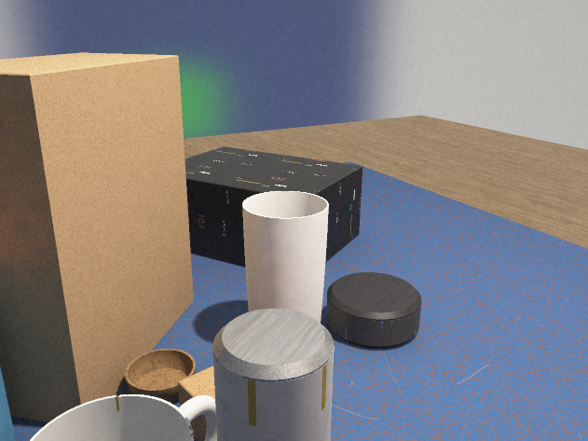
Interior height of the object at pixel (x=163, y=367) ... 0.6in
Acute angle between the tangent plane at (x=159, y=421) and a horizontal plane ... 90 degrees
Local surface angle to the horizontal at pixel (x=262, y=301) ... 87 degrees
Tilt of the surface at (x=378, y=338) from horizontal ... 90 degrees
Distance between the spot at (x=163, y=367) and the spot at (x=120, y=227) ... 4.7in
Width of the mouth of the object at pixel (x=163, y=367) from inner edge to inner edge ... 1.9in
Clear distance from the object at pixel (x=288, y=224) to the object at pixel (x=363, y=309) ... 0.3in
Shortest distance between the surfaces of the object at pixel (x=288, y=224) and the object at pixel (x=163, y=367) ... 2.4in
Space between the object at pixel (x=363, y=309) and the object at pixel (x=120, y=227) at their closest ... 5.3in
